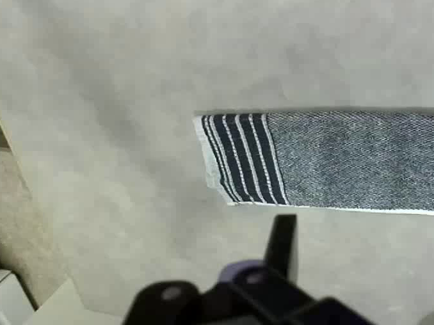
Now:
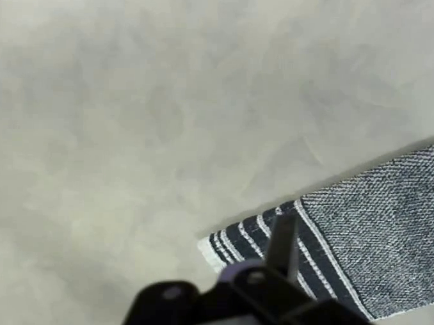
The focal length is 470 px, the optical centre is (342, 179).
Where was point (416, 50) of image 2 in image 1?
[362, 51]
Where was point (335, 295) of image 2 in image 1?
[269, 182]
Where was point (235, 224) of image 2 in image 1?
[221, 115]
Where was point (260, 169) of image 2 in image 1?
[247, 86]
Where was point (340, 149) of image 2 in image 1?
[300, 93]
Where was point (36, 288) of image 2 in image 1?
[77, 107]
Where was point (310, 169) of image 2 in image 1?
[278, 98]
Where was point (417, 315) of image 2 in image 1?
[316, 213]
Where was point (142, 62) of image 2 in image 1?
out of view
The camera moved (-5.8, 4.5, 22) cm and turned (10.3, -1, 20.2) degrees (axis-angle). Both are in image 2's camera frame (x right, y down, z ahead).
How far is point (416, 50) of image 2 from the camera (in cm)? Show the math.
Match in image 1: (362, 51)
Lens distortion: small
Without the rotation = (362, 51) rotated by (-10.3, 1, -20.2) degrees = (340, 136)
Shift in y = 136 - 50 = 86 px
Pixels from centre = 136 - 179 = -43 px
Depth = (focal length * move down - pixels from centre * move ahead) / shift = (470 * 4.5 - (-43) * 22) / 86 = (2115 - (-946)) / 86 = 3061 / 86 = 35.6 cm
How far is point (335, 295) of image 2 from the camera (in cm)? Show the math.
Match in image 1: (269, 182)
Lens distortion: small
Without the rotation = (269, 182) rotated by (-10.3, 1, -20.2) degrees = (296, 290)
Shift in x = 296 - 335 = -39 px
Pixels from centre = 296 - 342 = -46 px
Depth = (focal length * move right - pixels from centre * move ahead) / shift = (470 * (-5.8) - (-46) * 22) / (-39) = (-2726 - (-1012)) / (-39) = -1714 / (-39) = 43.9 cm
